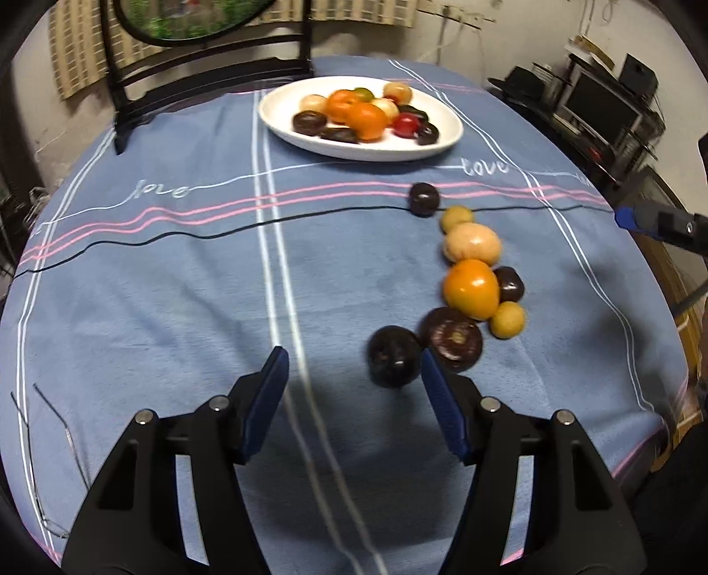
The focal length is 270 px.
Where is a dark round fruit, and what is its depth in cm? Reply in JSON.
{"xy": [394, 350], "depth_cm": 14.0}
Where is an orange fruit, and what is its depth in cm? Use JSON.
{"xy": [470, 286], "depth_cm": 16.3}
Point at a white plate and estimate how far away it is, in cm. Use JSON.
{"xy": [278, 106], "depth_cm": 29.6}
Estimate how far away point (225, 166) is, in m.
0.247
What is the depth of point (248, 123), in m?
0.299
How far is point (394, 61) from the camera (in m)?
0.488
